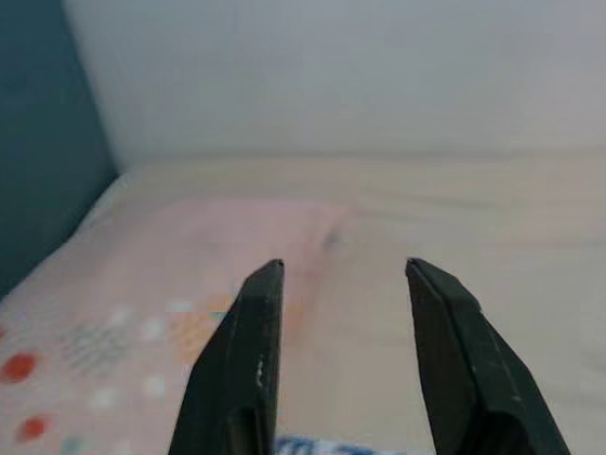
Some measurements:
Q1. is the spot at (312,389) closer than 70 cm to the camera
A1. yes

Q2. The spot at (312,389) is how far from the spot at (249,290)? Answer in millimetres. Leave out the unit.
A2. 449

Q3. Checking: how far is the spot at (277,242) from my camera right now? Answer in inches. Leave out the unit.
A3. 21.3

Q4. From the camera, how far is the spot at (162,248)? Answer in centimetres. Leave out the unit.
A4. 49.7

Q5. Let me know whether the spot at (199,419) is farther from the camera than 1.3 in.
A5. yes

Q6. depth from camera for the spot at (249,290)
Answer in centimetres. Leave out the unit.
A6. 9.2

